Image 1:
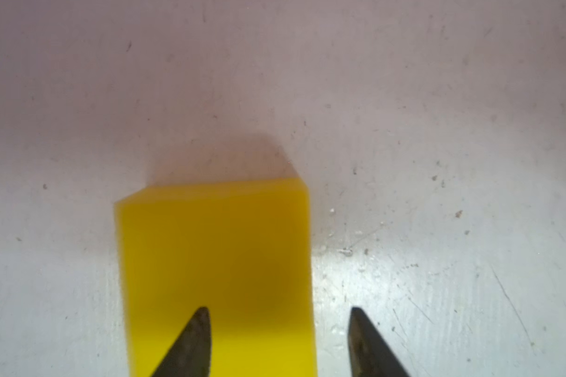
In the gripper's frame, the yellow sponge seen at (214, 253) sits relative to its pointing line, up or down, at 0.6 centimeters up.
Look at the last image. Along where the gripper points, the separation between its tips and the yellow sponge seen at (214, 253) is 2.4 centimeters.
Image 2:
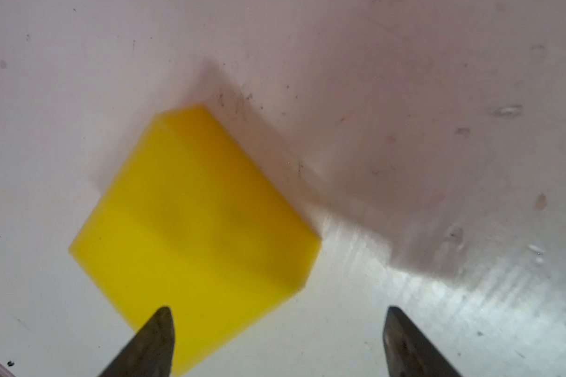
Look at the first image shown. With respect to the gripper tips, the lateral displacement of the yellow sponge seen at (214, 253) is 2.2 centimeters to the left.
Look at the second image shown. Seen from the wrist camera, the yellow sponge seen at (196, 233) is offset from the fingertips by 2.7 centimeters to the left.
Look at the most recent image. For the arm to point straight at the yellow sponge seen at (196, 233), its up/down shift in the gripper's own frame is 1.5 centimeters up.
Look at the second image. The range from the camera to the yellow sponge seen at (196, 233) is 10.8 centimeters.
